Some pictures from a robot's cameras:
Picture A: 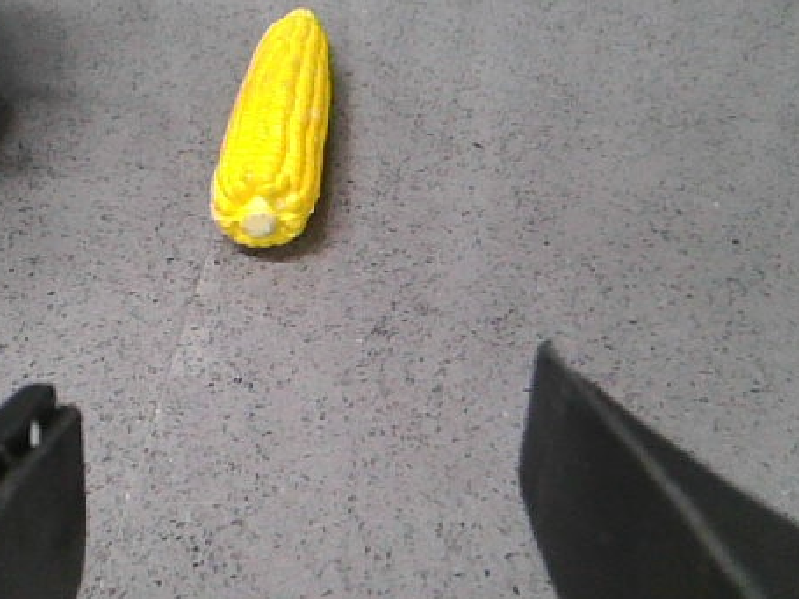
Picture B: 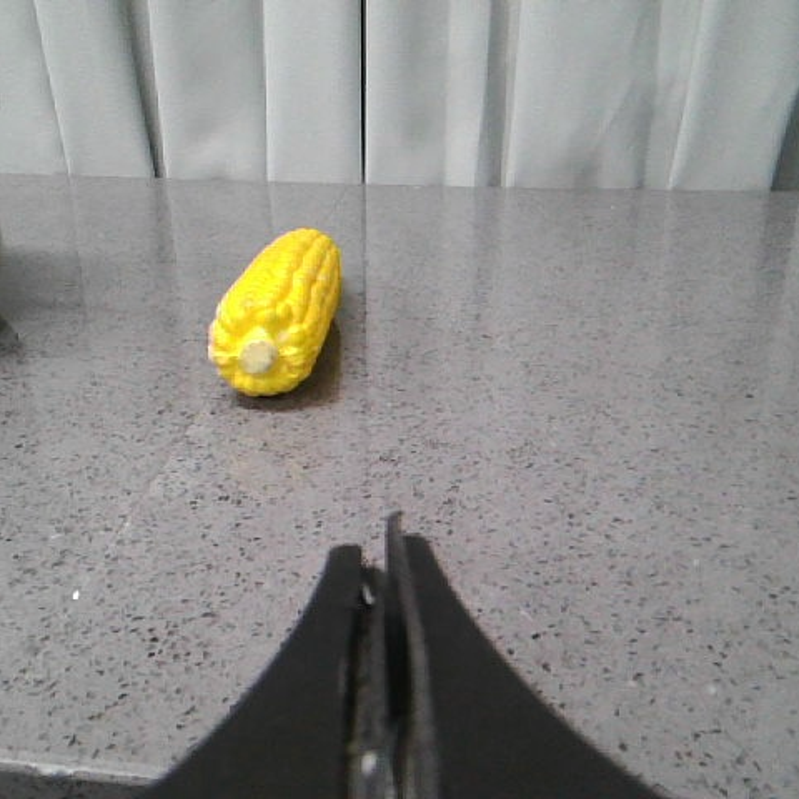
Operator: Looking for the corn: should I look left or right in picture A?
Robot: left
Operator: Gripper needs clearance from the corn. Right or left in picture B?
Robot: right
